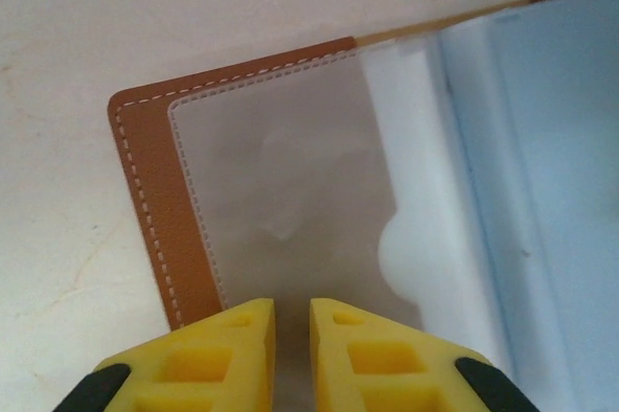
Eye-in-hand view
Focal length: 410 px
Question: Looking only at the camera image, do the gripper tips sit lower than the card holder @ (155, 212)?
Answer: Yes.

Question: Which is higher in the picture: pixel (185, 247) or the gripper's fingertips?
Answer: Pixel (185, 247).

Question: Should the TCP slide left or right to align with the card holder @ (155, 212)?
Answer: Left.

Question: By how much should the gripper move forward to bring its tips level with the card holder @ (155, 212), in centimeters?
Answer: Approximately 1.8 cm.

